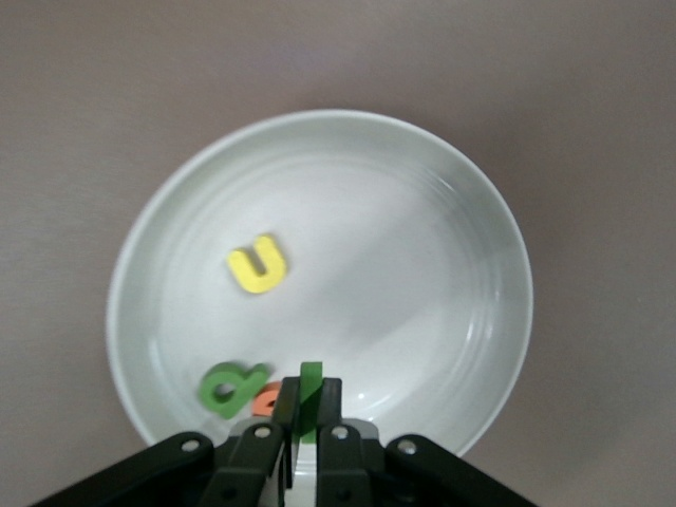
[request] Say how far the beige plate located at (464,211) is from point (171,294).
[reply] About 146 mm.
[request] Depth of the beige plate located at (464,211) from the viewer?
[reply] 200 mm from the camera.
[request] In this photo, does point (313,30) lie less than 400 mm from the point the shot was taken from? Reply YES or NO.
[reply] YES
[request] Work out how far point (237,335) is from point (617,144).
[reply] Estimated: 228 mm.
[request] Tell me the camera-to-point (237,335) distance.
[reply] It's about 203 mm away.
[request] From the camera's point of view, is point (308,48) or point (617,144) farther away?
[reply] Point (617,144), I'd say.
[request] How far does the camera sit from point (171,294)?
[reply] It's about 192 mm away.
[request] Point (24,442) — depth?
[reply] I'd say 199 mm.
